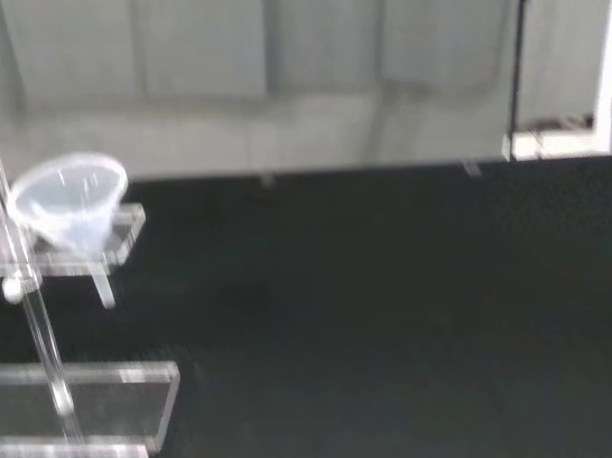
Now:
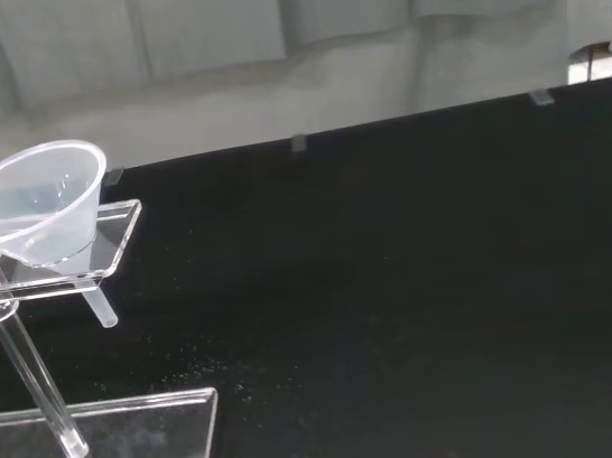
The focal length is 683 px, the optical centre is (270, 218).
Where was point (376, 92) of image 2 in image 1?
[340, 138]
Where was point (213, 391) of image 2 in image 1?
[174, 368]
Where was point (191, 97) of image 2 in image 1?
[176, 119]
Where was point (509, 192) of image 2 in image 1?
[430, 242]
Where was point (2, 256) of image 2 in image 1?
[37, 238]
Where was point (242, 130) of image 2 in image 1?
[218, 154]
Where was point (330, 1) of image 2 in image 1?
[310, 55]
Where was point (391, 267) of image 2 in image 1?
[328, 289]
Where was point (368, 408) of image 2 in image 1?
[293, 393]
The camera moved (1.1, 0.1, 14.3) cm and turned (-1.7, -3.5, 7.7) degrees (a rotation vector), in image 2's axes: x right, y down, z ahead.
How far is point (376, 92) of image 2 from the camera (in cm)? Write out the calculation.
Match in image 1: (340, 138)
Lens distortion: small
With the camera's turn undone = (340, 138) rotated by (1.7, 3.5, -7.7) degrees = (370, 105)
Disparity in y = 105 - 92 = 13 px
Pixels from centre = 105 - 218 = -113 px
Depth = (focal length × move down - pixels from centre × move ahead) / disparity = (683 × 0.1 - (-113) × 14.3) / 13 = (68.3 - (-1615.9)) / 13 = 1684.2 / 13 = 129.6 cm
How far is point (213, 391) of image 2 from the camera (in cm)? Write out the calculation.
Match in image 1: (174, 368)
Lens distortion: small
With the camera's turn undone = (174, 368) rotated by (1.7, 3.5, -7.7) degrees = (236, 355)
Disparity in y = 355 - 391 = -36 px
Pixels from centre = 355 - 218 = 137 px
Depth = (focal length × move down - pixels from centre × move ahead) / disparity = (683 × 0.1 - 137 × 14.3) / (-36) = (68.3 - 1959.1) / (-36) = -1890.8 / (-36) = 52.5 cm
